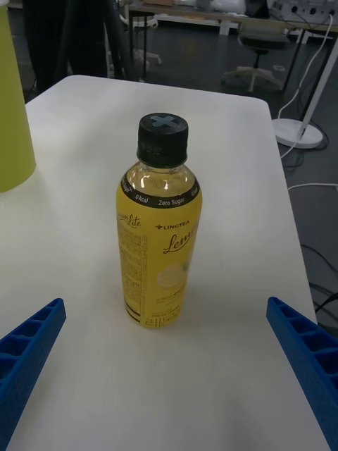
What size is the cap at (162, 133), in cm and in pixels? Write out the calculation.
Physical size ≈ 3.4 cm
Opposite edges: (161, 167), (163, 113)
Apparent size = √((163 - 161)² + (167 - 113)²) = 54 px
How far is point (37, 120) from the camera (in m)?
0.611
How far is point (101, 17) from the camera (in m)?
1.153
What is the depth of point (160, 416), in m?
0.229
